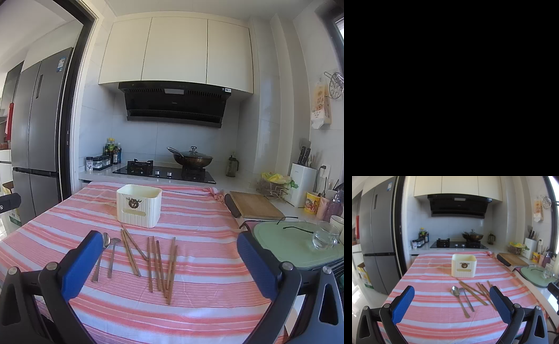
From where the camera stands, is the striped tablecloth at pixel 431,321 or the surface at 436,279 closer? The striped tablecloth at pixel 431,321 is nearer the lens.
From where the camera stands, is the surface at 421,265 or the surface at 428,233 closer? The surface at 421,265 is nearer the lens.
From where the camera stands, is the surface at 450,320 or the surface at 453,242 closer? The surface at 450,320 is nearer the lens.
